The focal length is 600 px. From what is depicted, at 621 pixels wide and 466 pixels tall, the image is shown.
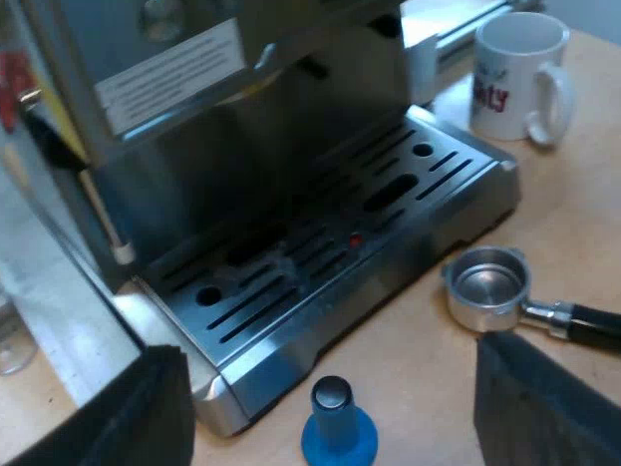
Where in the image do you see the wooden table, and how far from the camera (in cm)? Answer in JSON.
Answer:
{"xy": [418, 364], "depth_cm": 43.6}

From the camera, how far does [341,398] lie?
348 millimetres

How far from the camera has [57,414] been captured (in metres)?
0.44

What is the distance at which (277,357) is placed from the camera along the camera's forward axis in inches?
15.77

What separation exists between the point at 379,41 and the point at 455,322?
0.779 feet

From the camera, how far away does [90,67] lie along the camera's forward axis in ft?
0.80

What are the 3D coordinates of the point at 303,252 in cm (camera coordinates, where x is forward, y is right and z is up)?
(45.2, -0.5, -1.5)

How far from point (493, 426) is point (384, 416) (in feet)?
1.04

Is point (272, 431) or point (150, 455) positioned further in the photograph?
point (272, 431)

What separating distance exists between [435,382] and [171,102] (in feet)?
0.88

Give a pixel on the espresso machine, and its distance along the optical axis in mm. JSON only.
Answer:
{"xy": [287, 125], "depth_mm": 484}

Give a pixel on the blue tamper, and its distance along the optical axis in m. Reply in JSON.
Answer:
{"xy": [339, 434], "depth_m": 0.363}

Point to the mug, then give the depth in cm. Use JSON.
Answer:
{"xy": [512, 74], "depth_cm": 55.5}

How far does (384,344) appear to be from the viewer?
451mm

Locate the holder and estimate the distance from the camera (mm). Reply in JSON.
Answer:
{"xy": [486, 289], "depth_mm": 460}

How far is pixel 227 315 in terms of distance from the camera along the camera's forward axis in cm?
41.8

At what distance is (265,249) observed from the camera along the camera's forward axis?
0.46 meters

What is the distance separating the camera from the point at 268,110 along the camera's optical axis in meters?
0.46

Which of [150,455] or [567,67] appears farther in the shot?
[567,67]

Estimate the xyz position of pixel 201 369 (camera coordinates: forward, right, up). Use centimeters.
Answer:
(39.2, -7.1, -8.9)

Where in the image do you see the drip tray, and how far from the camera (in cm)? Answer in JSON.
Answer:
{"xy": [339, 244], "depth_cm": 45.3}

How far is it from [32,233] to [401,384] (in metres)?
0.33

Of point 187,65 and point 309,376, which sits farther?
point 309,376
